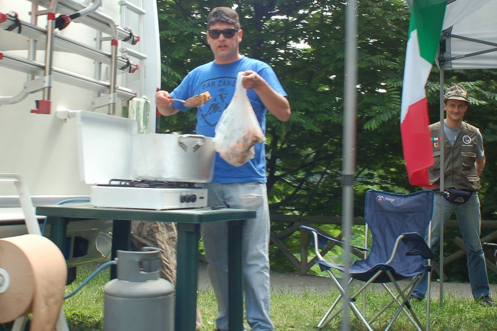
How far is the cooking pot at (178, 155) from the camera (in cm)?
298.4
